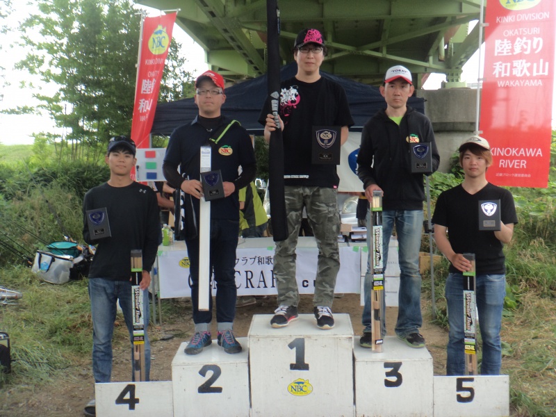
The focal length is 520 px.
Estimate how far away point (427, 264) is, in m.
6.207
